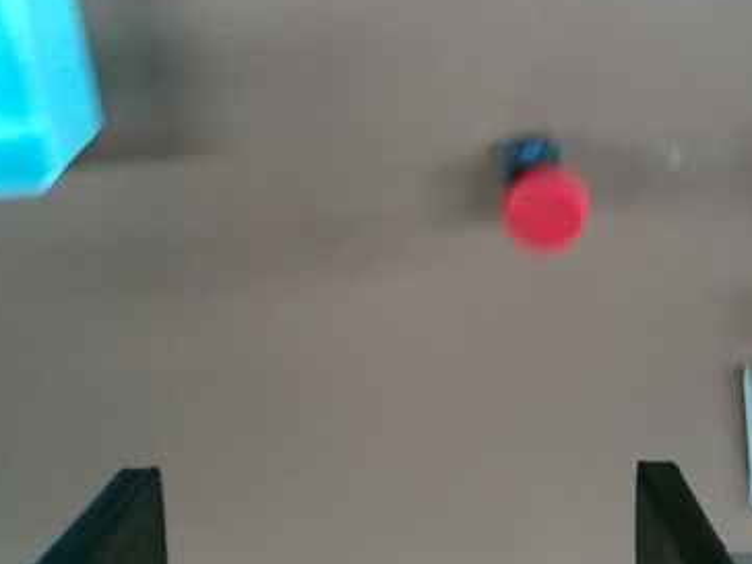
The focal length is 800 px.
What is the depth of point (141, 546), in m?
0.14
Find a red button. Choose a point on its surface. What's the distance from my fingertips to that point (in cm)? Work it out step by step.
Where the fingertips would meet: pixel (404, 483), depth ≈ 16.4 cm
Red button: pixel (546, 207), depth ≈ 36.3 cm
Forward = object depth - fingertip depth = 36.3 - 16.4 = 19.9 cm
Right of the fingertips ≈ 5.2 cm
Down from the fingertips ≈ -5.0 cm
Total distance = sqrt(forward^2 + right^2 + down^2) = sqrt(19.9^2 + 5.2^2 + (-5.0)^2) = 21.2 cm
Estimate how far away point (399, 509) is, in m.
0.50
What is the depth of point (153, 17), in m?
0.41
